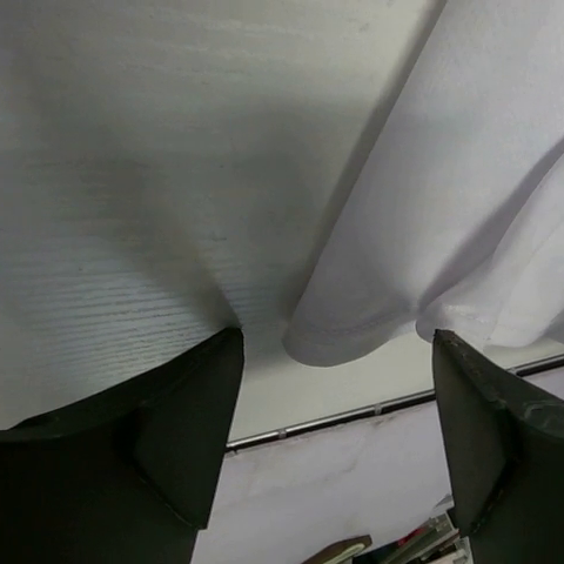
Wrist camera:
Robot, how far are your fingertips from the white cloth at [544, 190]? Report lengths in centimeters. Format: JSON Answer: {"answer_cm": 8}
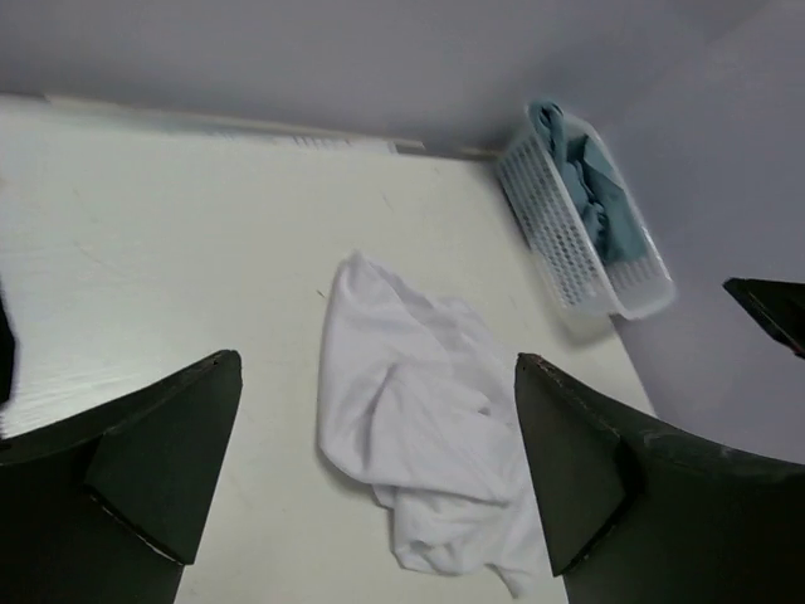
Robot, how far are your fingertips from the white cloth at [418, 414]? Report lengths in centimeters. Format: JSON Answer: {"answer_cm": 31}
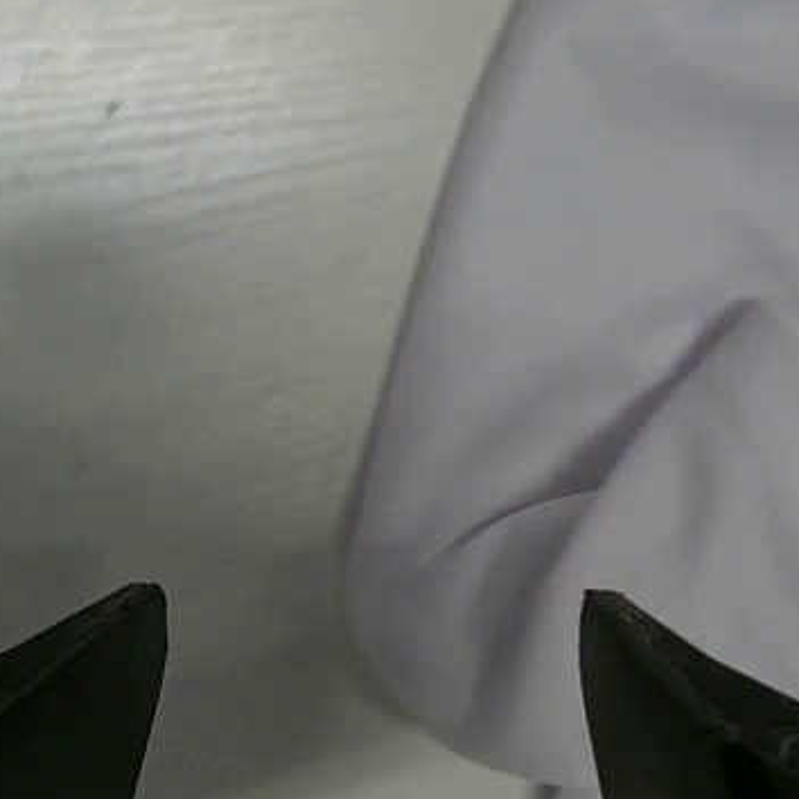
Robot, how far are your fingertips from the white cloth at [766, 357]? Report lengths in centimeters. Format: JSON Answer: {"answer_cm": 15}
